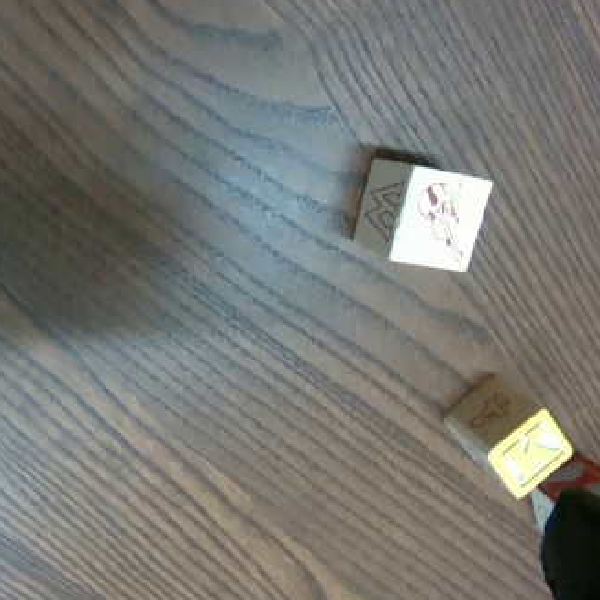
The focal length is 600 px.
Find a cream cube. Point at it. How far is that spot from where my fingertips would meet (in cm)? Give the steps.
Where the fingertips would meet: at (219, 520), depth ≈ 9.5 cm
Cream cube: at (421, 213), depth ≈ 19.0 cm
Ahead = object depth - fingertip depth = 19.0 - 9.5 = 9.5 cm
Right of the fingertips ≈ 6.3 cm
Down from the fingertips ≈ -6.4 cm
Distance = √(ahead² + right² + down²) = √(9.5² + 6.3² + (-6.4)²) = 13.1 cm
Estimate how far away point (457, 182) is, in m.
0.190
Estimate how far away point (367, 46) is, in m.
0.198
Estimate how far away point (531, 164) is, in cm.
22.6
